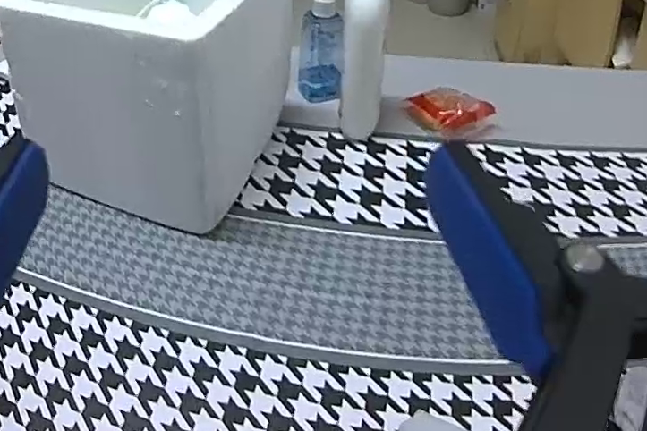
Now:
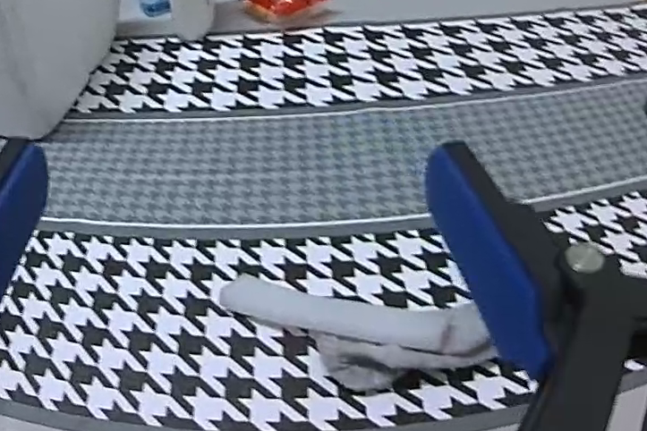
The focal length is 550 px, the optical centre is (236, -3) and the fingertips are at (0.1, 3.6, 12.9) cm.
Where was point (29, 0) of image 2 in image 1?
[222, 101]
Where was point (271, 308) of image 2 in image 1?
out of view
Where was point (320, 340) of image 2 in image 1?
out of view
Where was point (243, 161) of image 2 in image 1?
[415, 289]
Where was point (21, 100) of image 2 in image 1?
[196, 200]
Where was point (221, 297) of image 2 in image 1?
[396, 429]
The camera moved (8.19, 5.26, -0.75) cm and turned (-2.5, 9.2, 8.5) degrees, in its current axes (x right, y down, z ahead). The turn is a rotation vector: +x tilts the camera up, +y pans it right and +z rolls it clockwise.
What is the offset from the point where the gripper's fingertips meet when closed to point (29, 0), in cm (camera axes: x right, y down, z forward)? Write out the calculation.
Same point in image 1: (222, 101)
Lens distortion: too large to triangulate
Estimated depth ≈ 35.2 cm
Right of the camera ≈ -13.9 cm
Down from the camera ≈ 0.2 cm
From the fingertips = (right, down, depth) - fingertips = (-13.9, 0.2, 35.2) - (0.1, 3.6, 12.9) = (-14.0, -3.4, 22.3) cm
Between the fingers? no
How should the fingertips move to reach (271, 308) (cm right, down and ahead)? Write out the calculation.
Same point in image 1: out of view, so can't triangulate
Estimated depth ≈ 21.2 cm
Right of the camera ≈ 1.5 cm
Down from the camera ≈ 13.6 cm
From the fingertips = (right, down, depth) - fingertips = (1.5, 13.6, 21.2) - (0.1, 3.6, 12.9) = (1.4, 10.0, 8.3) cm
Between the fingers? no
